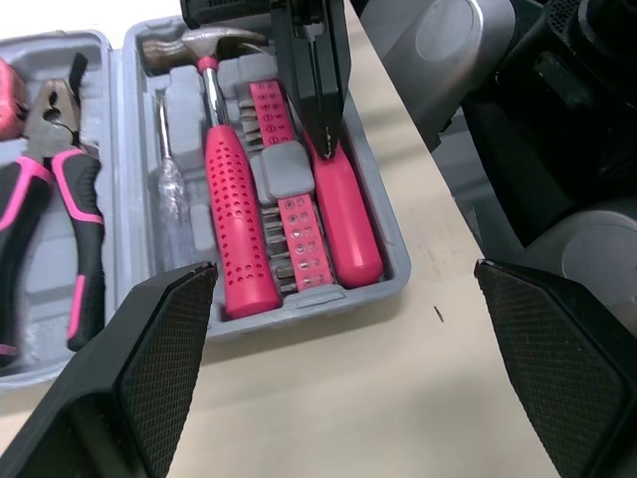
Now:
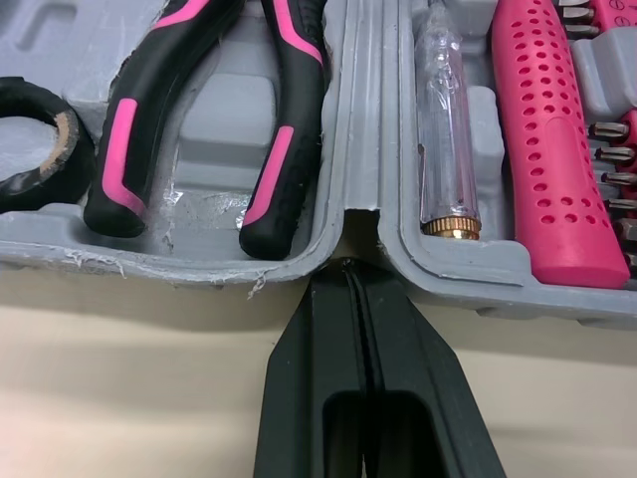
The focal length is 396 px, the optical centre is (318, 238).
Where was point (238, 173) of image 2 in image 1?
[67, 304]
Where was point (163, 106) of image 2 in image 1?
[10, 279]
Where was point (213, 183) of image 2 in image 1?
[53, 315]
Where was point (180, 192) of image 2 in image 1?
[36, 325]
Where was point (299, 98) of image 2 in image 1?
[86, 253]
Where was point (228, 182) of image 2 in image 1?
[61, 312]
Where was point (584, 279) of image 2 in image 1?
[249, 309]
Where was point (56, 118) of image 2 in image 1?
out of view
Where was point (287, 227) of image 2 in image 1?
[92, 331]
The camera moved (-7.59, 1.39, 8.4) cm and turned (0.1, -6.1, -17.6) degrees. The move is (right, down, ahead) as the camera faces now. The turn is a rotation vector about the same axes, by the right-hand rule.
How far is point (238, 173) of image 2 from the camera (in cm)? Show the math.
Same point in image 1: (67, 304)
Lens distortion: small
Without the rotation = (67, 304) rotated by (-0.1, 6.1, 17.6) degrees = (114, 233)
Shift in x = 114 - 238 = -124 px
Pixels from centre = 114 - 318 = -204 px
Depth = (focal length * move right - pixels from centre * move ahead) / shift = (396 * (-7.59) - (-204) * 8.4) / (-124) = (-3005.64 - (-1713.6)) / (-124) = -1292.04 / (-124) = 10.4 cm
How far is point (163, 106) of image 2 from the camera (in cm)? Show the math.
Same point in image 1: (10, 279)
Lens distortion: small
Without the rotation = (10, 279) rotated by (-0.1, 6.1, 17.6) degrees = (74, 195)
Shift in x = 74 - 163 = -89 px
Pixels from centre = 74 - 318 = -244 px
Depth = (focal length * move right - pixels from centre * move ahead) / shift = (396 * (-7.59) - (-244) * 8.4) / (-89) = (-3005.64 - (-2049.6)) / (-89) = -956.04 / (-89) = 10.7 cm
